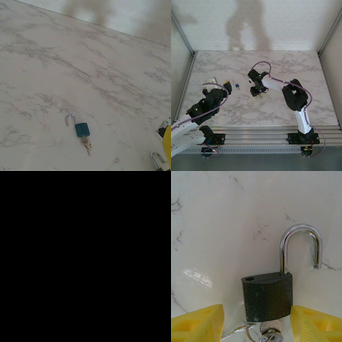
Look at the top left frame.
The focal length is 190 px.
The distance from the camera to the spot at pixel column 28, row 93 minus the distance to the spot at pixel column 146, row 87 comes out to -12.3 centimeters.
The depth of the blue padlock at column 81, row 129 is 36.9 centimeters.
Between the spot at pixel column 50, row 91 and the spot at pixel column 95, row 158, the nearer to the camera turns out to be the spot at pixel column 95, row 158.
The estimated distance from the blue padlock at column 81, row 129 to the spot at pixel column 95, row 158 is 5.7 centimeters.
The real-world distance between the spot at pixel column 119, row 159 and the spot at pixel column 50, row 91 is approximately 19.1 centimeters.
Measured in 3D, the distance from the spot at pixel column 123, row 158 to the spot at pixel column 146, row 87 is 21.1 centimeters.
